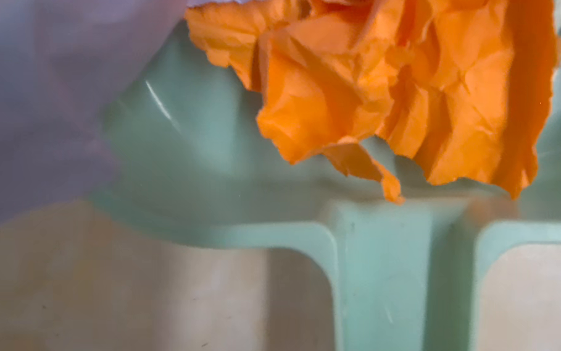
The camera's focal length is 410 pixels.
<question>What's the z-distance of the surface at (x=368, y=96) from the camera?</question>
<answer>about 0.074 m</answer>
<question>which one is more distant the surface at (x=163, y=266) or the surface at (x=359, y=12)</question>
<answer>the surface at (x=163, y=266)</answer>
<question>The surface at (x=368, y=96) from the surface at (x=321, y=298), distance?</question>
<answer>about 0.058 m</answer>
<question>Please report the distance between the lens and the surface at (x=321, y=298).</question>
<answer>about 0.111 m</answer>
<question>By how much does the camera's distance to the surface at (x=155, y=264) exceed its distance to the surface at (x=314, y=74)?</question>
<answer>about 0.040 m</answer>
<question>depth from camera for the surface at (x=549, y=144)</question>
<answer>about 0.089 m</answer>
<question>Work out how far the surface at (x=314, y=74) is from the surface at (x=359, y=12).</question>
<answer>about 0.014 m</answer>
